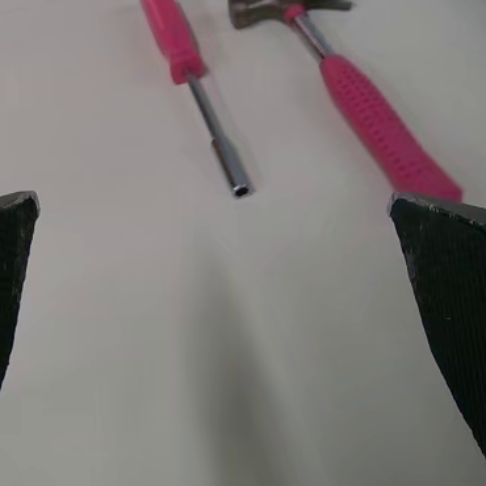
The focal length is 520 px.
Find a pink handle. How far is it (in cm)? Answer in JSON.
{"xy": [411, 171], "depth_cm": 20.5}
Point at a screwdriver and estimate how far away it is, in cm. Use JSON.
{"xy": [172, 33], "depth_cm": 29.1}
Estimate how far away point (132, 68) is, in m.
0.291
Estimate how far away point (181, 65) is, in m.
0.275
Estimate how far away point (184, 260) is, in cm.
20.3
